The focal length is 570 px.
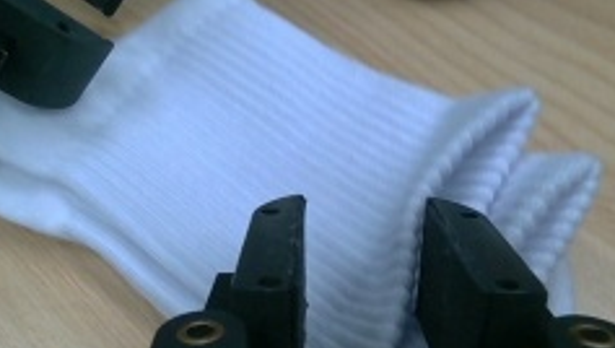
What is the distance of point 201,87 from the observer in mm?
167

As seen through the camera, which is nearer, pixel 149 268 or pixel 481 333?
pixel 481 333

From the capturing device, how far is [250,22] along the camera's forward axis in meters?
0.176

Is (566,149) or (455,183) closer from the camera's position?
(455,183)

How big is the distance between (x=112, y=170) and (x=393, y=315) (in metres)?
0.088

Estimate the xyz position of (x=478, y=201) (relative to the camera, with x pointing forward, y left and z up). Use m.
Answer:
(0.122, -0.037, -0.006)

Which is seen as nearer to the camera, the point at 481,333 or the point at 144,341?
the point at 481,333

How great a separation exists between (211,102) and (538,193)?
3.60 inches

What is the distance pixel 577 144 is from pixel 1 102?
0.162m

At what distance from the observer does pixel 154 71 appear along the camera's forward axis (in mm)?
170

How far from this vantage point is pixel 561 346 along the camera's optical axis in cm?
6.5

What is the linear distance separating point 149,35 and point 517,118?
109 millimetres

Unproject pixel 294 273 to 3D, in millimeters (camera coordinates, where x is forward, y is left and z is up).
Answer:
(78, 2, -14)

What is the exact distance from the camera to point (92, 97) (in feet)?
0.540

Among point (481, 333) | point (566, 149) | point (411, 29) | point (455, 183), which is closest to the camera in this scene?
point (481, 333)

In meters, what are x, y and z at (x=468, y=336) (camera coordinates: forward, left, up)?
(0.075, -0.022, -0.022)

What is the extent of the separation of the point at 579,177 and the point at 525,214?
0.061 ft

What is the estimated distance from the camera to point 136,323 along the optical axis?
131 mm

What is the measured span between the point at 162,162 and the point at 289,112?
3.7cm

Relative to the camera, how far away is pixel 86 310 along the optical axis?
0.436 ft

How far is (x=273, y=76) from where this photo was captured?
166 millimetres

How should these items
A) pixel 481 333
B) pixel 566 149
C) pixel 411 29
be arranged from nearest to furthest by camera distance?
pixel 481 333 < pixel 566 149 < pixel 411 29

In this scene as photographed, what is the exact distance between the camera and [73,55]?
0.486 feet
